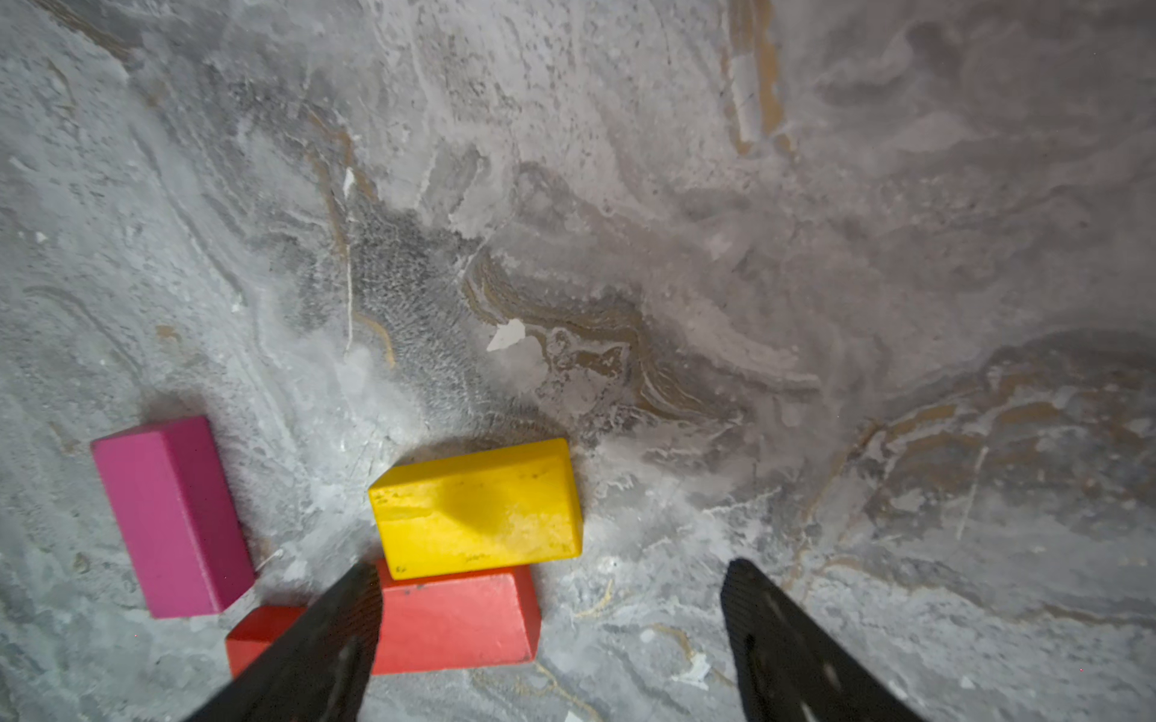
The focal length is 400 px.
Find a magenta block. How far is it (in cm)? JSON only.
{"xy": [158, 464], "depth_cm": 12.4}
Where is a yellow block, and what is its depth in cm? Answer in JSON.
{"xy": [483, 509], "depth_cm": 11.3}
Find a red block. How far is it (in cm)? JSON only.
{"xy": [267, 623], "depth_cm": 13.9}
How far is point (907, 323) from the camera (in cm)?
10.5
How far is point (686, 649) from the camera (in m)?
0.129
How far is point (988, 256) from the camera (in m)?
0.100
